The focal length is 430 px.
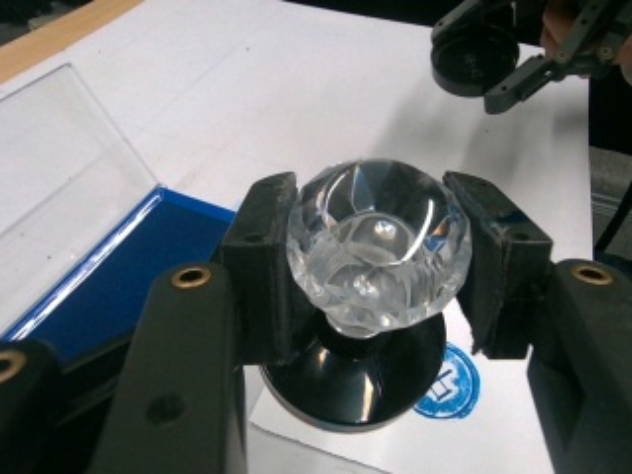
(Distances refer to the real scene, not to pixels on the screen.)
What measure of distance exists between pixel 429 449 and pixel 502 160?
8.92 inches

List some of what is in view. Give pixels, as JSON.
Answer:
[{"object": "stamp", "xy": [378, 245]}]

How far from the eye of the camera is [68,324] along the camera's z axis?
0.221m

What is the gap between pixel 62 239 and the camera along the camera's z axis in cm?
27.8

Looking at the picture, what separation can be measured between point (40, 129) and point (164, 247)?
0.086 meters

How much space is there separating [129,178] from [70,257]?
0.202 feet

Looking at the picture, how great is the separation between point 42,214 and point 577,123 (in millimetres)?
421

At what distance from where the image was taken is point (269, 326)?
0.273 ft

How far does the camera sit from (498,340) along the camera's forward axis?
0.271ft

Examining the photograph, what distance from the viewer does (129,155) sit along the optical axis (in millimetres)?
276

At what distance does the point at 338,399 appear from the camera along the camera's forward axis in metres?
0.106

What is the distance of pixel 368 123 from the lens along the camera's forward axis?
357mm

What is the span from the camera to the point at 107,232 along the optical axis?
0.847ft

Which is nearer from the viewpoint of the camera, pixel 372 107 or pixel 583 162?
pixel 583 162

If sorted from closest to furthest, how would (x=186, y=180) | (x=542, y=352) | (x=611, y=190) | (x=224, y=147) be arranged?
(x=542, y=352)
(x=186, y=180)
(x=224, y=147)
(x=611, y=190)

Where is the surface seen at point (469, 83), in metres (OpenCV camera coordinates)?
(0.092, -0.092, 0.251)

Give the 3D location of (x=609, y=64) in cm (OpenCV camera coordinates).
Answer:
(16.7, -9.8, 23.0)

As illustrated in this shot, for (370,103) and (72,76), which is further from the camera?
(370,103)
